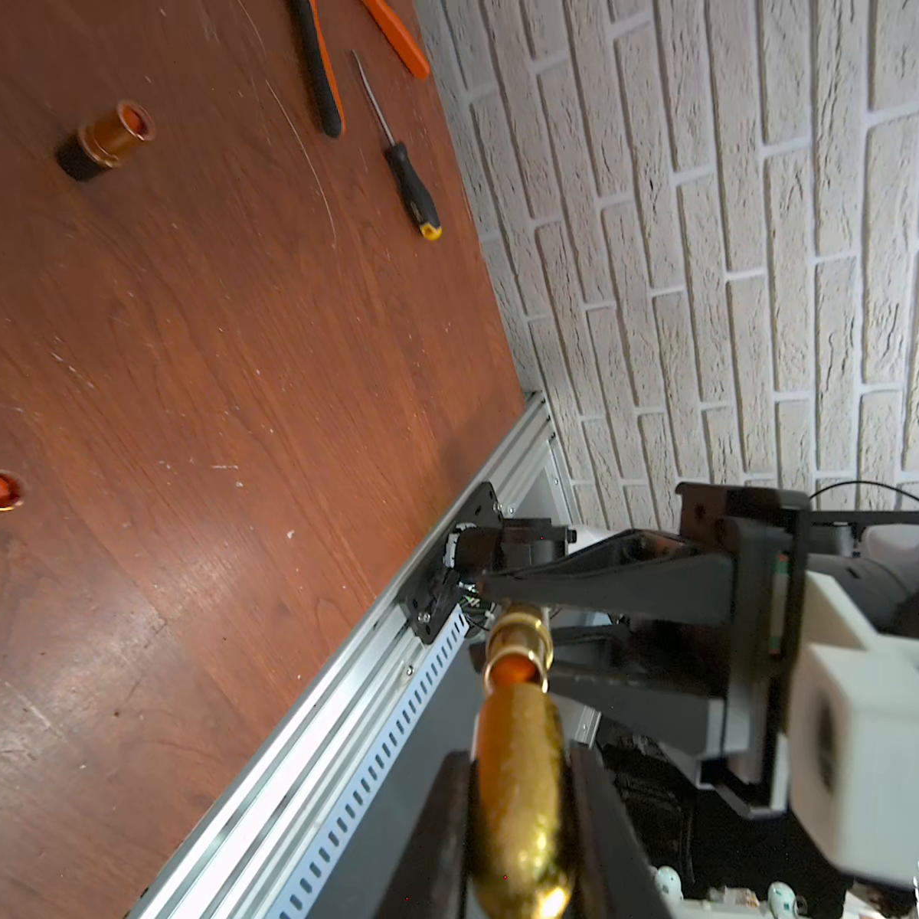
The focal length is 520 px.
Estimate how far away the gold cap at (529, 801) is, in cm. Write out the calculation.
Actual span: about 1.3 cm
Edge pixels: (477, 801), (565, 801)
Apparent span = 565 - 477 = 88 px
Depth = focal length * actual span / apparent span = 520 * 1.3 / 88 = 7.7 cm
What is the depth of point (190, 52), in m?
0.344
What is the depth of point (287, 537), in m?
0.402
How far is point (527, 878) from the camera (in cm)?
6.9
